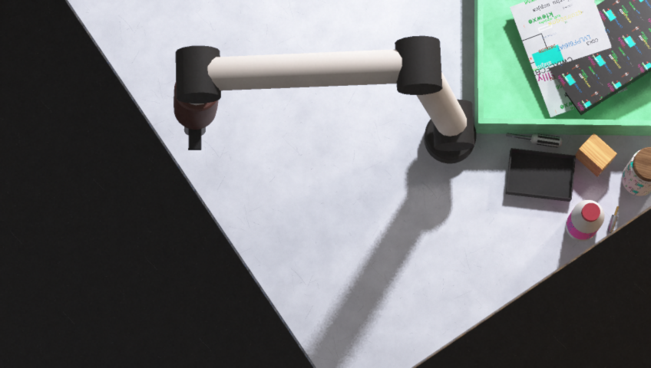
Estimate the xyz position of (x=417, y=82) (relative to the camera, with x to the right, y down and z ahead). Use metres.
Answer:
(0.135, -0.149, 2.935)

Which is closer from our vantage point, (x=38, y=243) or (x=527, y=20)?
(x=527, y=20)

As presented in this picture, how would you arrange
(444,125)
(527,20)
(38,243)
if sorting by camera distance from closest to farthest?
(444,125) → (527,20) → (38,243)

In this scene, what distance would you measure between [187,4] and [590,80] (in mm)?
712

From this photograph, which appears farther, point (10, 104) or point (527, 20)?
point (10, 104)

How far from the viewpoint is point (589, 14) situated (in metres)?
3.445

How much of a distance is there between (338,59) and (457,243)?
0.566 m

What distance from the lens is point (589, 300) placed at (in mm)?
4040

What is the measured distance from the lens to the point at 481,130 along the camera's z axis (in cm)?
343.6

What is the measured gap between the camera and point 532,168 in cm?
344.1

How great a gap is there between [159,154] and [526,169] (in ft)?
3.120

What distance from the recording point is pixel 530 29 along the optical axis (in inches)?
136.10

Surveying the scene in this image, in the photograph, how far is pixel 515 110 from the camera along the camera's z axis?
11.359ft

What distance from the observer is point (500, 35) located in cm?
349.0

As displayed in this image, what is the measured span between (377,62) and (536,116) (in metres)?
0.579

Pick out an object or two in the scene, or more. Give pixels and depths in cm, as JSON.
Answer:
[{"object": "tray", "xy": [540, 175], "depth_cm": 343.8}, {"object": "screwdriver", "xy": [540, 139], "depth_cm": 343.7}]

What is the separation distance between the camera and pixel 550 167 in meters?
3.441

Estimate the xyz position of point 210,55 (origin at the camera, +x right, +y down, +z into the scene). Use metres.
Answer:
(-0.173, -0.194, 3.015)
